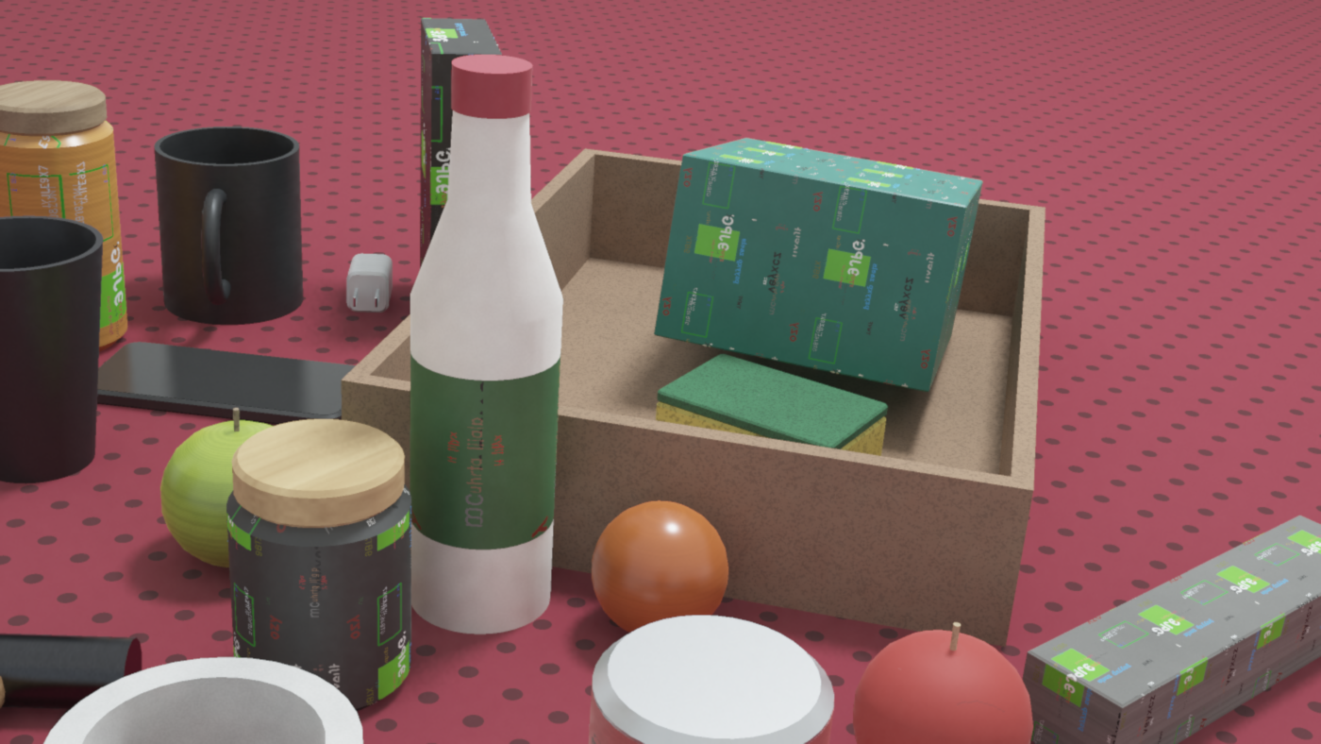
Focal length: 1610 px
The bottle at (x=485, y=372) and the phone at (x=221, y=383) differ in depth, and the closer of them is the bottle.
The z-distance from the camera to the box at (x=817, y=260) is 0.835 m.
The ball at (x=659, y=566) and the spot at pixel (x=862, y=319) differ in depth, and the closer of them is the ball at (x=659, y=566).
